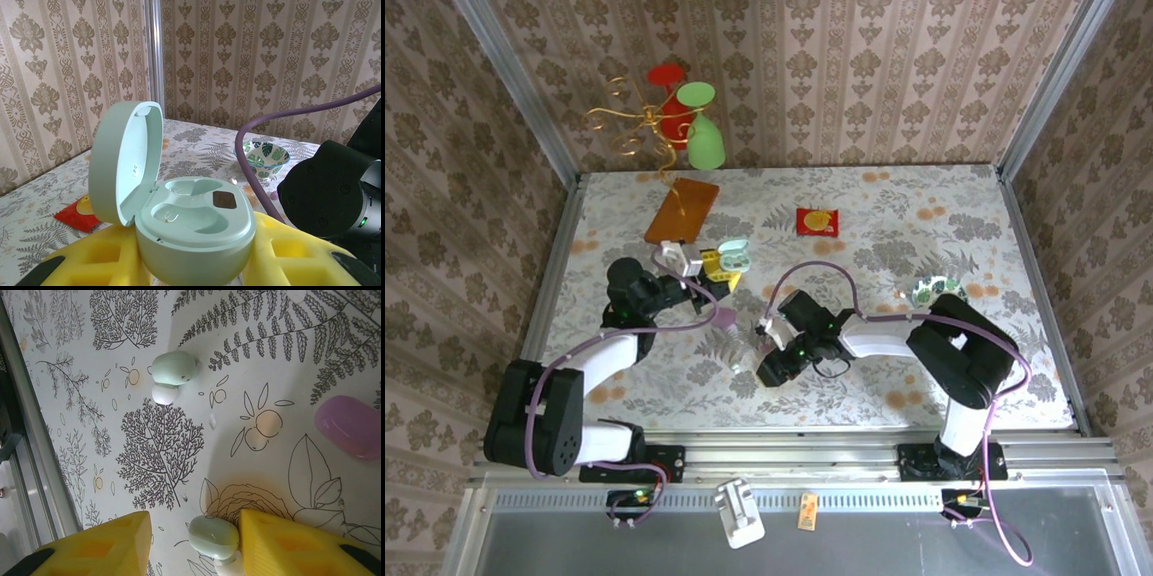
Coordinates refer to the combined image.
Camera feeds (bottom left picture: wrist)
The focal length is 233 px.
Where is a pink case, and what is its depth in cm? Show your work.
Location: (351, 427)
Opposite edges: (340, 448), (367, 405)
Size in pixels = sqrt((367 - 340)**2 + (448 - 405)**2) = 51 px
True size ~ 1.4 cm
Depth = focal length * true size / size in pixels = 233 * 1.4 / 51 = 6.4 cm
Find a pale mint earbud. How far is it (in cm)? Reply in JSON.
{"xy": [211, 535], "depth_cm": 9.6}
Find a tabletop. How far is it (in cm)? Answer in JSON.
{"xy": [166, 445], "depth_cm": 11.9}
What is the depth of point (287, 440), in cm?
8.6
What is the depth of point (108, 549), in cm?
7.0
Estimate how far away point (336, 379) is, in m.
0.08
